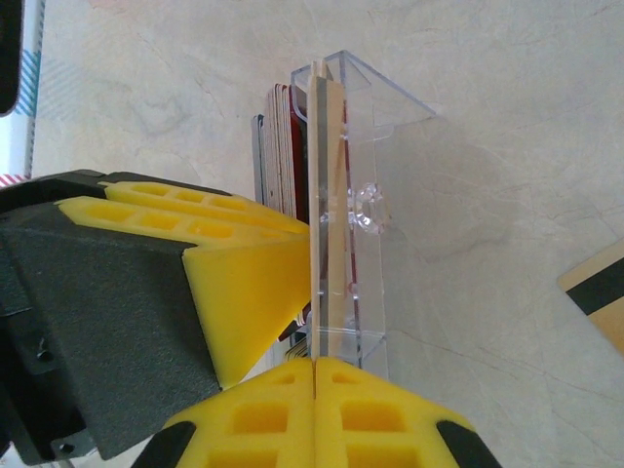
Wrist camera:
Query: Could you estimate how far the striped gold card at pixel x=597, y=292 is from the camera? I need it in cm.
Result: 16.5 cm.
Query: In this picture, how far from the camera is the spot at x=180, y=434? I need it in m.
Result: 0.060 m.
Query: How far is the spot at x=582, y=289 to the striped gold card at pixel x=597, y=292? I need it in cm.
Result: 0.5 cm.
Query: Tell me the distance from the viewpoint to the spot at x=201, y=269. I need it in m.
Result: 0.080 m.
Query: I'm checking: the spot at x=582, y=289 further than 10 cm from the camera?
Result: Yes.
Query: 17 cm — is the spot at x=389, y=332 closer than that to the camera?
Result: No.
